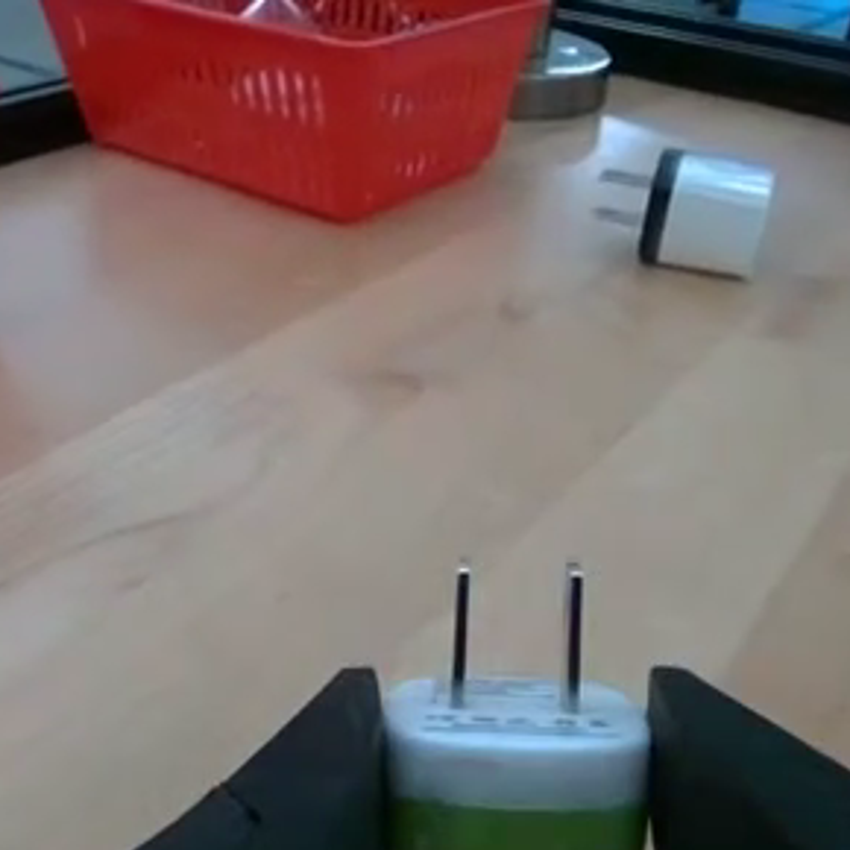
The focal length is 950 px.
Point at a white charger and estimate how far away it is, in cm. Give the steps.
Position in the image: (701, 215)
Edges: (673, 265), (693, 152)
Span in pixels = sqrt((693 - 673)^2 + (265 - 152)^2) = 115 px
Physical span ≈ 3.2 cm
Distance from the camera = focal length * physical span / span in pixels = 950 * 3.2 / 115 = 26.4 cm
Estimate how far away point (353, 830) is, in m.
0.078
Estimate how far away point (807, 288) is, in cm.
28.2
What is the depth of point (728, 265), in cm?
27.9
